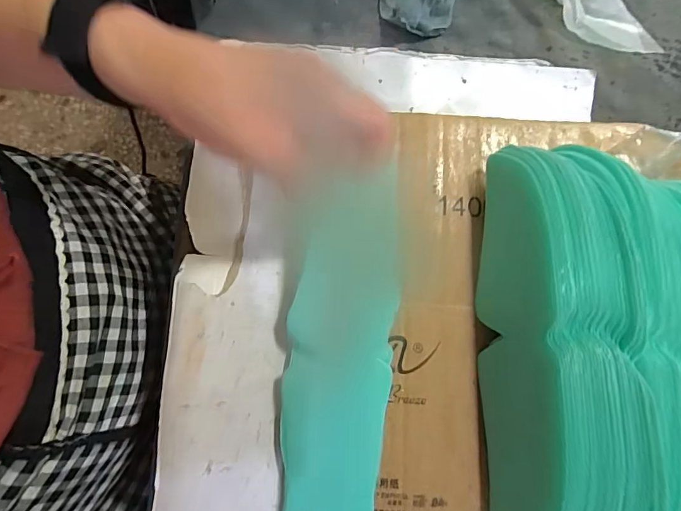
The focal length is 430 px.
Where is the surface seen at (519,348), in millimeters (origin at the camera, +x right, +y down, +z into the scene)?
(107, 55, 265)

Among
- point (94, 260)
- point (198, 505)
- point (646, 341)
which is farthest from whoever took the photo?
point (94, 260)

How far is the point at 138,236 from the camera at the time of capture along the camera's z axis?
388 mm

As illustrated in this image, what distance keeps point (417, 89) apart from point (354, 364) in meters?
0.21

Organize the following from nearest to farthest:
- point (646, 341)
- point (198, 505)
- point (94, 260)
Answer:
point (646, 341)
point (198, 505)
point (94, 260)

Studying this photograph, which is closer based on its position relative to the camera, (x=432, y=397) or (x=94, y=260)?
(x=432, y=397)

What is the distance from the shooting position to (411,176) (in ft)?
1.01

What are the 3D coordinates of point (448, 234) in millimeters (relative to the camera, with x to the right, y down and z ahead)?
(75, -15, 303)

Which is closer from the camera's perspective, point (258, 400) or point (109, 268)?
point (258, 400)

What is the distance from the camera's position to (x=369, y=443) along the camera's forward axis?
0.926 feet

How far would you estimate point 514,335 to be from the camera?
270 millimetres

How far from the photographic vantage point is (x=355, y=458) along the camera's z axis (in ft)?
0.92

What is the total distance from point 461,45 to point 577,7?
10.4 cm

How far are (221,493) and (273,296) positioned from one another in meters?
0.12

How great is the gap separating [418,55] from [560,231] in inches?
7.03

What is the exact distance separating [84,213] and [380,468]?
0.946ft

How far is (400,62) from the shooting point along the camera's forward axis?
0.33m

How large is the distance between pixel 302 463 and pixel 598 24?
39.9 centimetres

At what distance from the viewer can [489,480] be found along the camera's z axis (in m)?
0.28

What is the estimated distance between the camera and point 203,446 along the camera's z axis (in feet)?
0.94

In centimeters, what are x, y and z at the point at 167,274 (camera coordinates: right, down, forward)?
(-15.4, 1.6, 39.0)

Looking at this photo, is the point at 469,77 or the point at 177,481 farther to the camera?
the point at 469,77

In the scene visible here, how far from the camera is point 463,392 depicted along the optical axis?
291 millimetres
